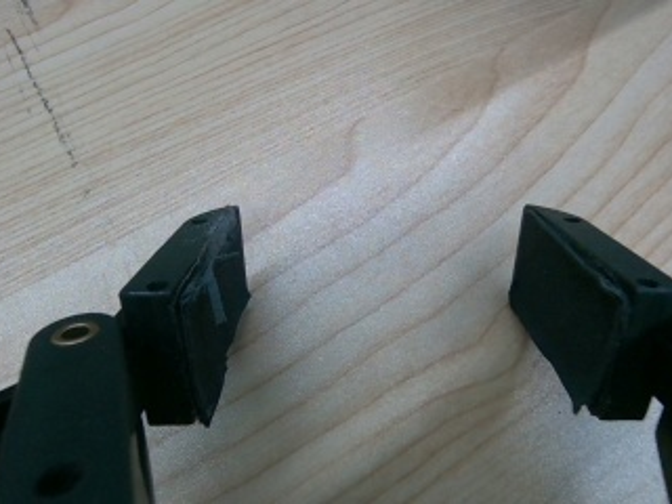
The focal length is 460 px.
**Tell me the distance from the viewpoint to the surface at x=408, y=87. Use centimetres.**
Somewhere near 14.3 centimetres.

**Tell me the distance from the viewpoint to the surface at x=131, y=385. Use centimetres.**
Somewhere near 6.3 centimetres.

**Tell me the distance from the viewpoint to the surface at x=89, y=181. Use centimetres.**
Somewhere near 12.9 centimetres.

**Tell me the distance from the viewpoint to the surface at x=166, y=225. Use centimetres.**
Somewhere near 12.3 centimetres.

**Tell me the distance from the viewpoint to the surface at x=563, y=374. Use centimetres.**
Somewhere near 7.6 centimetres.

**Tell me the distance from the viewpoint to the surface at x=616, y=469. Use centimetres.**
Somewhere near 9.5 centimetres.

